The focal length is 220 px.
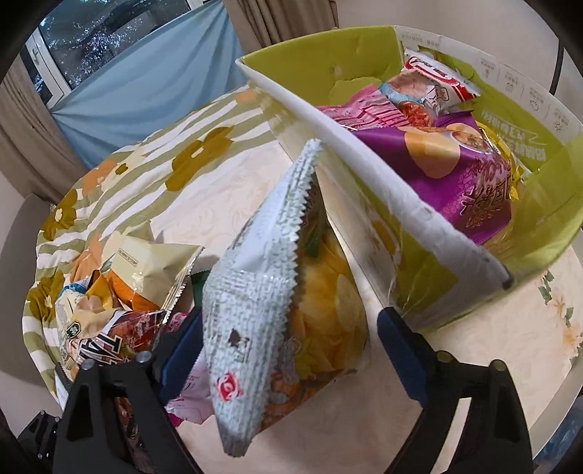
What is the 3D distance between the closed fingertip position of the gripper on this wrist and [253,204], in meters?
0.13

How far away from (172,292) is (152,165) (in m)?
0.75

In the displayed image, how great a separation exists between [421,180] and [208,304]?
13.6cm

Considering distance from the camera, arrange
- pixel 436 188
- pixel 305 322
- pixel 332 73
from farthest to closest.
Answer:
pixel 332 73
pixel 436 188
pixel 305 322

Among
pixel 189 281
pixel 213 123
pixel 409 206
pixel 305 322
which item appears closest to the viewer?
pixel 409 206

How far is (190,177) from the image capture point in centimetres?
57.6

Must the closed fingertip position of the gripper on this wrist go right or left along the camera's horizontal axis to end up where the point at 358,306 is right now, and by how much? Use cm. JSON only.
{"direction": "right", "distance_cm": 2.6}

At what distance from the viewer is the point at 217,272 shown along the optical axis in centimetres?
8.6

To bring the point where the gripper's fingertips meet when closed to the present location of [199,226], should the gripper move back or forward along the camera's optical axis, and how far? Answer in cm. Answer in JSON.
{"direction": "forward", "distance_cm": 10.5}

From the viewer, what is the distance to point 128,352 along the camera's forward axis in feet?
0.36

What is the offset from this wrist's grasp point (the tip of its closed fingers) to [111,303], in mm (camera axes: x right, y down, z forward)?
(-155, 11, 11)

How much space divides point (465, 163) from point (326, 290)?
4.07 inches

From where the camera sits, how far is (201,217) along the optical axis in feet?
0.79

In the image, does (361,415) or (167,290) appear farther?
(167,290)

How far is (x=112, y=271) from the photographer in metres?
0.16

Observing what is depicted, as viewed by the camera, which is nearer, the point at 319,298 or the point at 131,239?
the point at 319,298

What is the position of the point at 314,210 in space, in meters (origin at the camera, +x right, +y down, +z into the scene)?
(0.008, -0.013, 0.079)

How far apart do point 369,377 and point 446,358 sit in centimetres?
8.0

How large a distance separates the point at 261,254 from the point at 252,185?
0.614ft

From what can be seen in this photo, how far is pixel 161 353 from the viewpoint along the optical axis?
6.8cm

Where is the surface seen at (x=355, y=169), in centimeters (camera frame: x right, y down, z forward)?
(2.0, -2.5, 6.6)

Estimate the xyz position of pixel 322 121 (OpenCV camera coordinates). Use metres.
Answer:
(0.011, -0.046, 0.071)

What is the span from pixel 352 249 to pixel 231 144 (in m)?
0.57

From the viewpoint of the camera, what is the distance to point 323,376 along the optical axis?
2.79 inches

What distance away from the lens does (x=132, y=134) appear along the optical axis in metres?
1.00

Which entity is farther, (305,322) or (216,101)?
(216,101)

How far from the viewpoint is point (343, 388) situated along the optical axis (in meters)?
0.13
